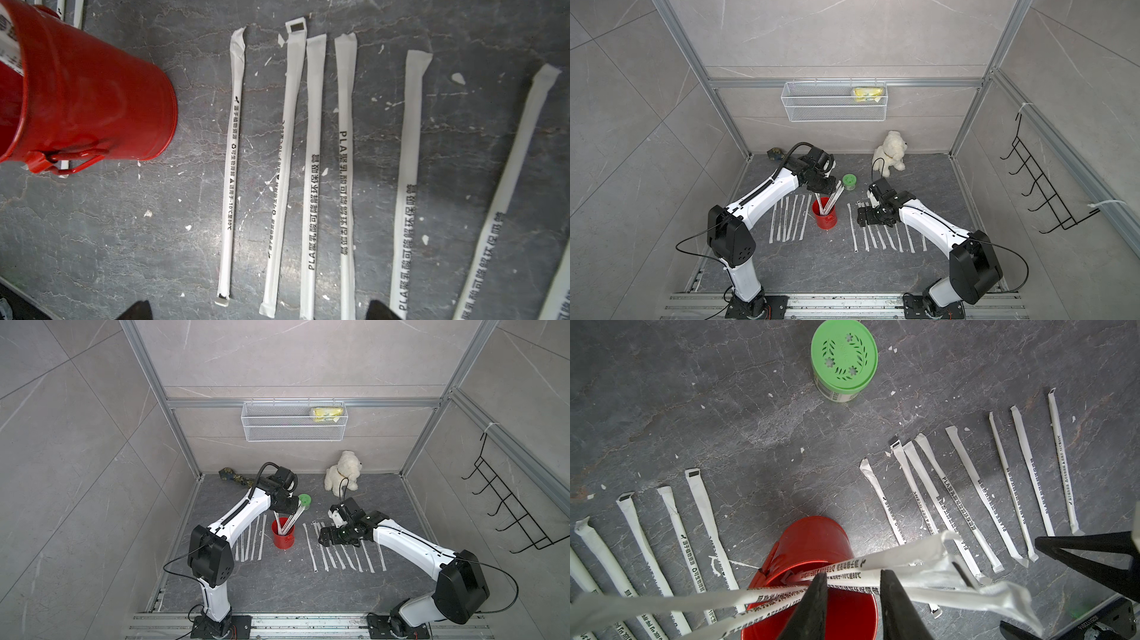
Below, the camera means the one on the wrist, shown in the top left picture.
Centering the claw on the red can seen at (x=93, y=98) means moving it 4.3 inches to the left and 2.7 inches up.
Only counting the approach direction, the red can seen at (x=93, y=98) is forward of the fingertip plane by 3.4 inches.
